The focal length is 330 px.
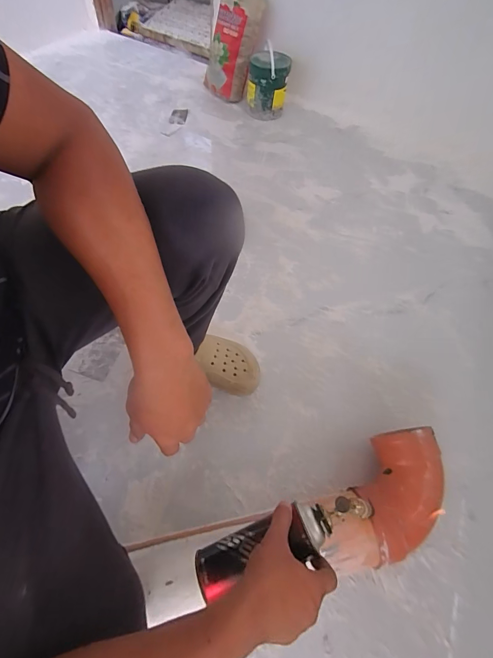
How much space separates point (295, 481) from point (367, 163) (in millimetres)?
1165

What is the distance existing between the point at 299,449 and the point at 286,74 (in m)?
1.320

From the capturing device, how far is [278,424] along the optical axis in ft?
2.477

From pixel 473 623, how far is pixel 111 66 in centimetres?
225.9

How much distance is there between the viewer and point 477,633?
645 mm

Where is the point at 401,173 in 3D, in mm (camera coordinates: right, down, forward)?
(594, -607, 1221)

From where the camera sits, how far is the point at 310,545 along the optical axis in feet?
1.549

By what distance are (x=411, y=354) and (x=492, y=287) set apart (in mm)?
398

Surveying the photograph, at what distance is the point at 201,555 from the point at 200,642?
150 mm

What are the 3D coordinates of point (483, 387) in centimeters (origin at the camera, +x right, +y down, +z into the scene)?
(55.9, 12.8, 83.5)

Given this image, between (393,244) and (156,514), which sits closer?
(156,514)

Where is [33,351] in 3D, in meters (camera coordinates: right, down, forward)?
(-0.273, 0.025, 0.411)

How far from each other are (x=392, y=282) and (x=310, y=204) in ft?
1.238

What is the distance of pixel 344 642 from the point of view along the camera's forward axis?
61.1 cm

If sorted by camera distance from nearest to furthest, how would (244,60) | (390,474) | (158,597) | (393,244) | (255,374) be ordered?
(158,597)
(390,474)
(255,374)
(393,244)
(244,60)

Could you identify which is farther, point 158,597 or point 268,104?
point 268,104

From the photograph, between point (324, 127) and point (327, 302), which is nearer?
point (327, 302)

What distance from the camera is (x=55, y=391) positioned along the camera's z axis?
16.33 inches

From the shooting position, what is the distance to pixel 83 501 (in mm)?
434

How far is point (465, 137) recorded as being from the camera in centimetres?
152.0

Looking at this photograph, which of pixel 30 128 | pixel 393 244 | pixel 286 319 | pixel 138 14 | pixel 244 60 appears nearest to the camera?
pixel 30 128

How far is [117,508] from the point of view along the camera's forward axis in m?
0.654

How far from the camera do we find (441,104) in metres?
1.392
